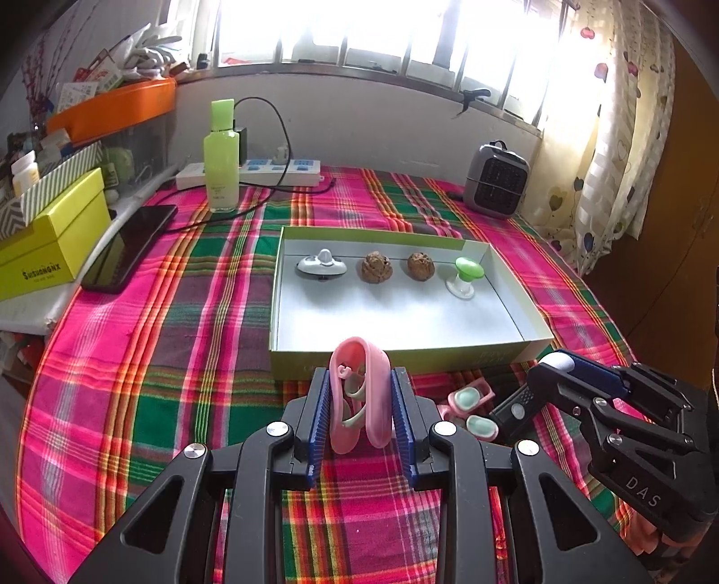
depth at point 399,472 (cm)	15.1
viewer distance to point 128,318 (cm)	18.8
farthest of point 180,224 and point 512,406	point 180,224
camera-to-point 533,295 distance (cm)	30.9
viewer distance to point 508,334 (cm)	25.0
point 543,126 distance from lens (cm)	53.4
